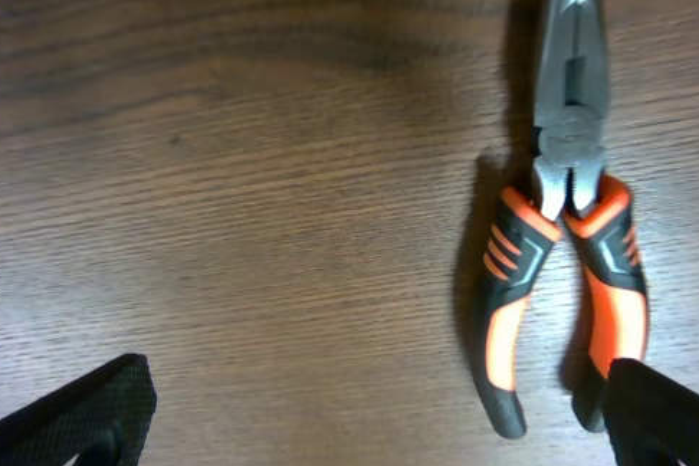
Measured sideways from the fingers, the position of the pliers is five centimetres to the right.
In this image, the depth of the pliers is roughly twelve centimetres.
